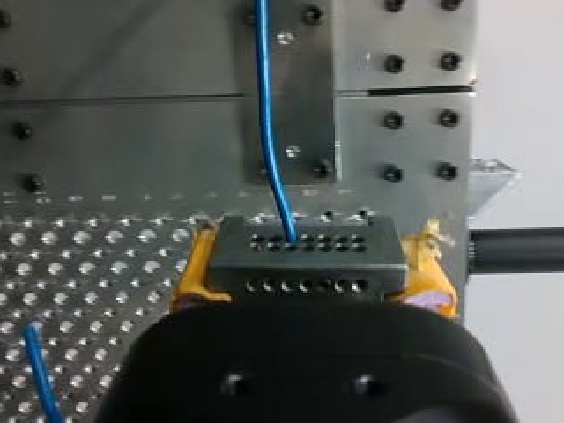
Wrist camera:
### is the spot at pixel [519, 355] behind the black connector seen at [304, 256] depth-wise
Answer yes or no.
yes

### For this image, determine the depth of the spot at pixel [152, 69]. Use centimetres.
29.8 centimetres

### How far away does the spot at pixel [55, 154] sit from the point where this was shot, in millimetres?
316 millimetres

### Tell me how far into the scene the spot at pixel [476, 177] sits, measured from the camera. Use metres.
0.315 metres

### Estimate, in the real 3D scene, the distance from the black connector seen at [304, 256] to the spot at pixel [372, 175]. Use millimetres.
196 millimetres

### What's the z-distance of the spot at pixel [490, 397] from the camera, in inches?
2.8 inches

